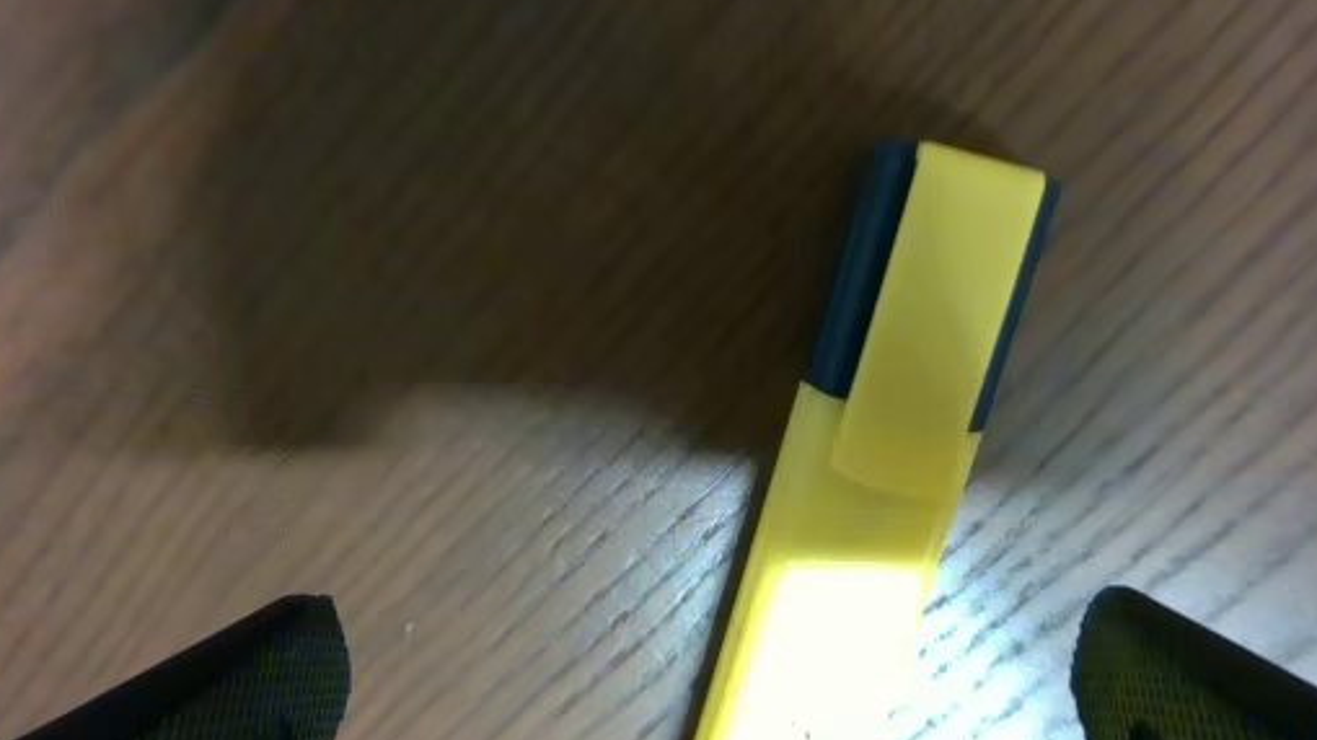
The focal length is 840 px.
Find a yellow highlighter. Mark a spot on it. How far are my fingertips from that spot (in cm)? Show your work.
Where the fingertips would meet: pixel (699, 656), depth ~ 9.5 cm
Yellow highlighter: pixel (919, 353), depth ~ 10.2 cm
Ahead = object depth - fingertip depth = 10.2 - 9.5 = 0.7 cm
Right of the fingertips ~ 2.7 cm
Down from the fingertips ~ -3.4 cm
Distance = sqrt(ahead**2 + right**2 + down**2) = sqrt(0.7**2 + 2.7**2 + (-3.4)**2) = 4.4 cm
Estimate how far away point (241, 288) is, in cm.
12.2
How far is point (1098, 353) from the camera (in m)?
0.117
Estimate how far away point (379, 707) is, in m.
0.135
